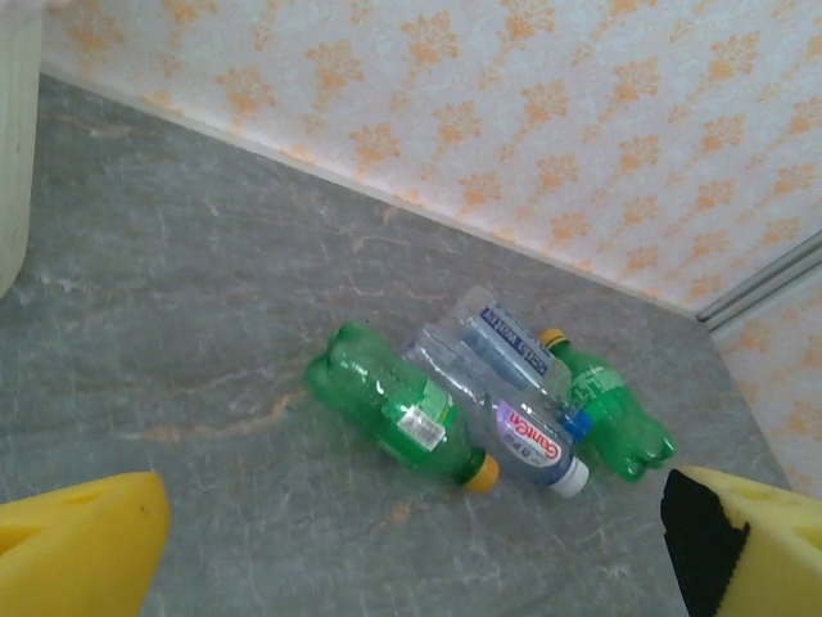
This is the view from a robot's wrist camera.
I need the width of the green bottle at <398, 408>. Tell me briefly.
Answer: 5.7 cm
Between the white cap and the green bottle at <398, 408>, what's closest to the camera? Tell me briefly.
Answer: Pretty sure it's the green bottle.
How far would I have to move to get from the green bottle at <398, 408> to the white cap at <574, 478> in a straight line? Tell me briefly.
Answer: Approximately 16.4 cm.
